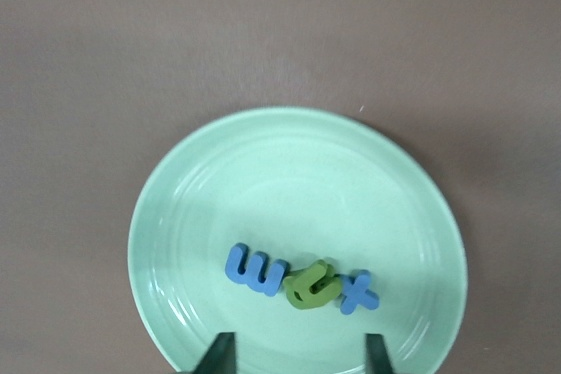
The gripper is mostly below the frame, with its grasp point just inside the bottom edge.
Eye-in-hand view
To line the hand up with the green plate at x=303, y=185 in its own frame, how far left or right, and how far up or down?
0.001 metres to the left / 0.077 metres up
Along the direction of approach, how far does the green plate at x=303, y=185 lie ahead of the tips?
About 0.072 metres
